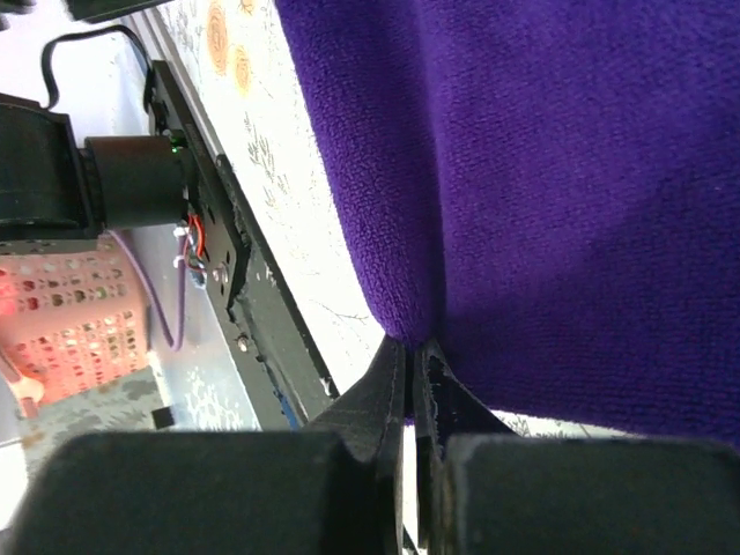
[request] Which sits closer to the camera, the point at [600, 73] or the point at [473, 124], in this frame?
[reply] point at [600, 73]
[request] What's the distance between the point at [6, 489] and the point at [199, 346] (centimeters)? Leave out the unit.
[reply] 215.7
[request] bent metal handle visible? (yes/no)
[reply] No.
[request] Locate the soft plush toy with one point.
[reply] Not in the image.
